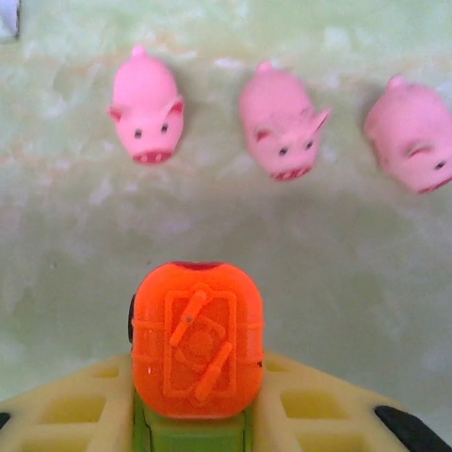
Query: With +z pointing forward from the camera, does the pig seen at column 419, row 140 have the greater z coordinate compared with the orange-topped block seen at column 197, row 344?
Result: yes
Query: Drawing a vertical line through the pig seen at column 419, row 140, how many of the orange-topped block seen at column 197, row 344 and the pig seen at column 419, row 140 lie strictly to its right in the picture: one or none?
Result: none
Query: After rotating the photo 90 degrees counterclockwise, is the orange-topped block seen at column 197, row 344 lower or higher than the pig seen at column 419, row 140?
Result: lower
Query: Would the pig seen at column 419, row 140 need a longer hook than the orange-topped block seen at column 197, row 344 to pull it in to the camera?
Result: yes
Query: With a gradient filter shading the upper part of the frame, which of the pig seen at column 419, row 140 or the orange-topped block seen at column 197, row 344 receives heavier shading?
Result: the pig
